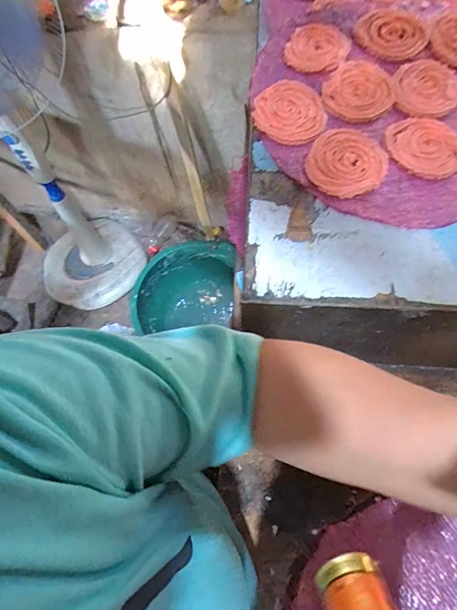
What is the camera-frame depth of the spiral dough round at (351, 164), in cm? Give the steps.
Opposite edges: (303, 164), (388, 164)
Real size across the view ≈ 9.1 cm
Apparent size = 388 − 303 = 85 px
Focal length ≈ 380 px
Depth = focal length × real size ÷ apparent size = 380 × 9.1 ÷ 85 = 40.7 cm
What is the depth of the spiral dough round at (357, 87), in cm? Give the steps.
Opposite edges: (321, 93), (393, 93)
Real size across the view ≈ 8.5 cm
Apparent size = 393 − 321 = 72 px
Depth = focal length × real size ÷ apparent size = 380 × 8.5 ÷ 72 = 44.9 cm
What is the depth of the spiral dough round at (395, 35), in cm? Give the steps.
Opposite edges: (353, 35), (429, 35)
Real size across the view ≈ 9.3 cm
Apparent size = 429 − 353 = 76 px
Depth = focal length × real size ÷ apparent size = 380 × 9.3 ÷ 76 = 46.5 cm
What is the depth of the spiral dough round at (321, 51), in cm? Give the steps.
Opposite edges: (283, 49), (351, 49)
Real size across the view ≈ 8.3 cm
Apparent size = 351 − 283 = 68 px
Depth = focal length × real size ÷ apparent size = 380 × 8.3 ÷ 68 = 46.4 cm
